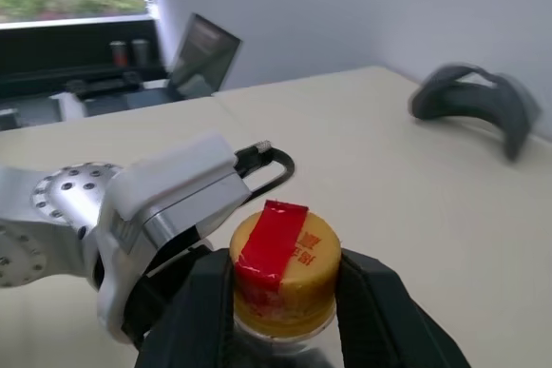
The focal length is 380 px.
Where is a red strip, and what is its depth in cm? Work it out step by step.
Pixel: (266, 253)
Endpoints: (250, 234), (293, 252)
Size in the image = sqrt((293 - 250)^2 + (252 - 234)^2) = 47 px
True size ≈ 1.2 cm
Distance from the camera = focal length * true size / size in the image = 380 * 1.2 / 47 = 9.7 cm
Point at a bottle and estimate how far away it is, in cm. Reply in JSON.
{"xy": [296, 324], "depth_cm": 9.3}
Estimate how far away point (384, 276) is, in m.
0.08
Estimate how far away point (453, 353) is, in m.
0.06
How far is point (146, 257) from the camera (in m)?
0.13
